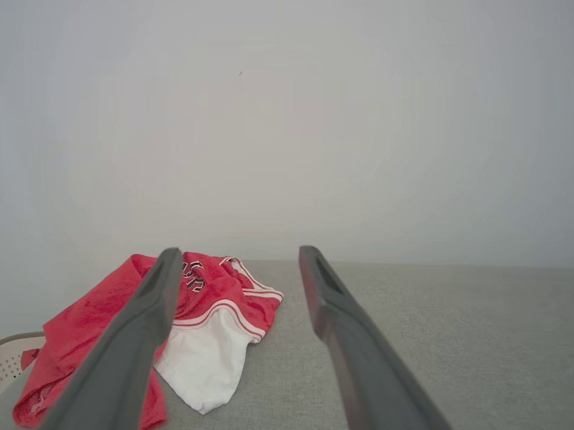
### Can the hand, opened 40 mm, get around the white sleeve? (Y/N)
N

### How far into the scene is the garment near x=217, y=287, counting from the camera? I need it in mm. Tell me briefly.
360 mm.

### What's the distance from my viewpoint to the white sleeve? I need it in mm. Tell me briefly.
Around 290 mm.

